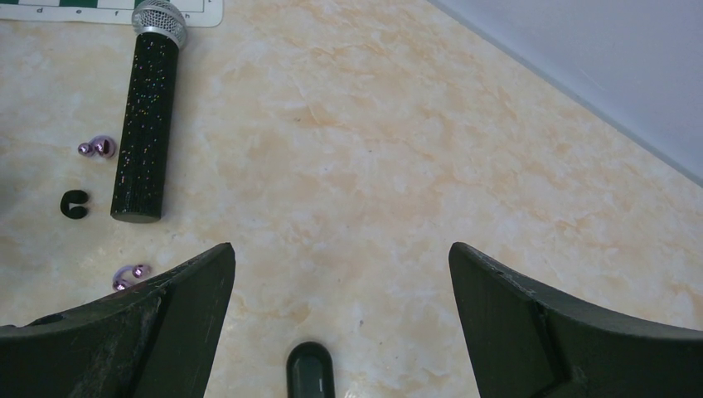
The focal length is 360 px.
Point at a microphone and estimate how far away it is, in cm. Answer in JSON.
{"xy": [147, 124], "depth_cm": 32.7}
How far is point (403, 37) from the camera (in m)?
0.46
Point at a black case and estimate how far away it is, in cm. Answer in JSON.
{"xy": [311, 374], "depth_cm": 29.6}
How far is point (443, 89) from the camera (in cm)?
44.4
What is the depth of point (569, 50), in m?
0.46
